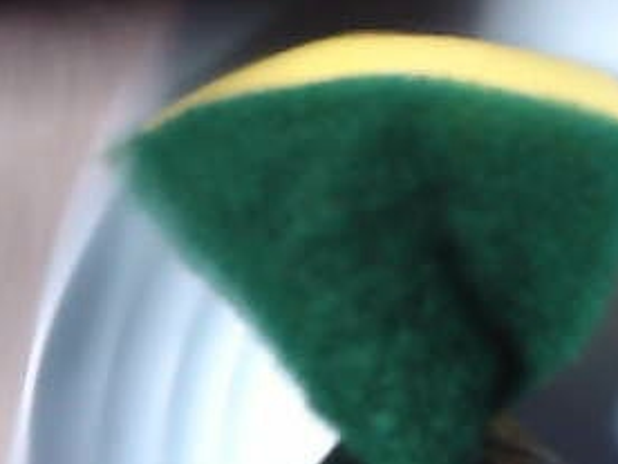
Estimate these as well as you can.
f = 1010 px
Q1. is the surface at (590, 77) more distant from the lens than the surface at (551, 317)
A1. yes

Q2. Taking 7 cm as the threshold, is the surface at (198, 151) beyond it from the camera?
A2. yes

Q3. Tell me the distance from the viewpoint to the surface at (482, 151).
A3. about 12.2 cm

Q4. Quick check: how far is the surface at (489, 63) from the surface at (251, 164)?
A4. about 3.8 cm

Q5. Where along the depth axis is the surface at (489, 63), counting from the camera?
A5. about 13.6 cm

